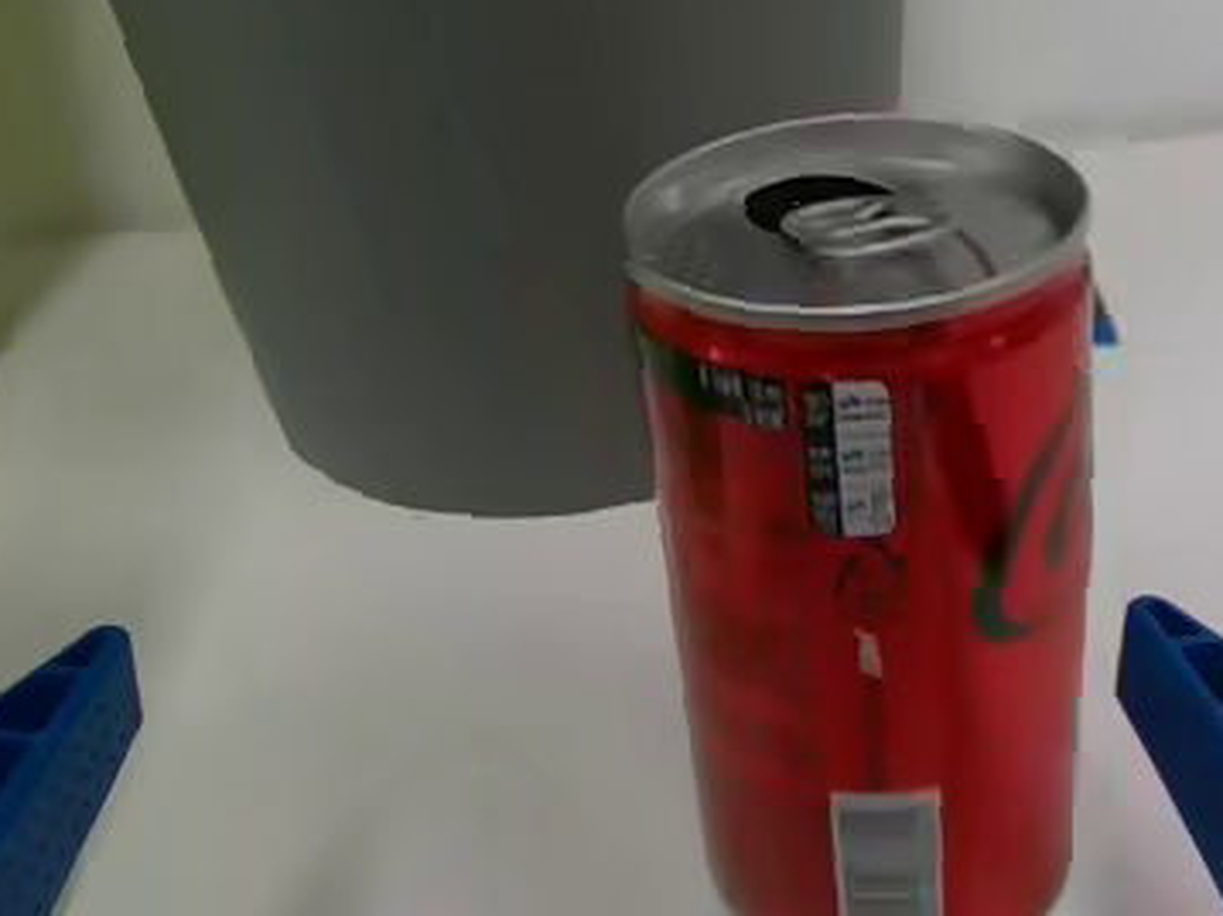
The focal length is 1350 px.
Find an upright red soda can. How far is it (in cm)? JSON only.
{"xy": [869, 551], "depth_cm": 14.2}
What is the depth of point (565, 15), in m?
0.231
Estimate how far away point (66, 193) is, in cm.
45.3
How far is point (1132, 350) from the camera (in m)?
0.313
